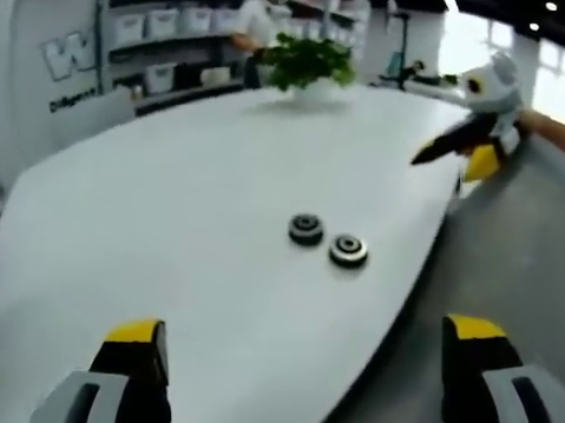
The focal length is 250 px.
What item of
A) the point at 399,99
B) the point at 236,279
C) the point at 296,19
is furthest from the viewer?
the point at 296,19

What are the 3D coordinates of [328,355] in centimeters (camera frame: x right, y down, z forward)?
(3.7, 12.1, 18.4)

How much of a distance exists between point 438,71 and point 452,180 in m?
4.877

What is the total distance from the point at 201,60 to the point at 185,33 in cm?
74.6

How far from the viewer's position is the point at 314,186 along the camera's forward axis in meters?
0.410

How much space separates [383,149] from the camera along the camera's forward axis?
1.824ft

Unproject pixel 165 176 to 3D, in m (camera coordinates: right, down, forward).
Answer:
(-0.233, -0.069, 0.458)

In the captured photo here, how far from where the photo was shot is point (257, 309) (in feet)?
0.740

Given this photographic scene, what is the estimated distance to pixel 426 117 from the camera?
91.4 centimetres

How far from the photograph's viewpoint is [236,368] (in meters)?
0.176

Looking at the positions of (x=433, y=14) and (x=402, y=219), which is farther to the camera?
(x=433, y=14)

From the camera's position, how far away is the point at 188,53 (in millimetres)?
2220

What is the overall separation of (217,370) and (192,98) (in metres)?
2.826

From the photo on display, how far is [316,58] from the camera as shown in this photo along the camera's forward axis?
2.468 feet

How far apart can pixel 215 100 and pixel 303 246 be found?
1.072m

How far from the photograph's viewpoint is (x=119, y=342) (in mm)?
76

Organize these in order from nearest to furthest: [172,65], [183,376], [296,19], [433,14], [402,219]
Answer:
[183,376]
[402,219]
[172,65]
[296,19]
[433,14]

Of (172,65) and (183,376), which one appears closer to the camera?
(183,376)

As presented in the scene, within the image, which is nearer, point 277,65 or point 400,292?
point 400,292

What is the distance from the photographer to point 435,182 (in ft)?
1.391

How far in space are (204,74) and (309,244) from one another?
8.240ft

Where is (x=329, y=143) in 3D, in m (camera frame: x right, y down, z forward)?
(0.112, -0.164, 0.580)

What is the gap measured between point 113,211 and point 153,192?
0.271ft
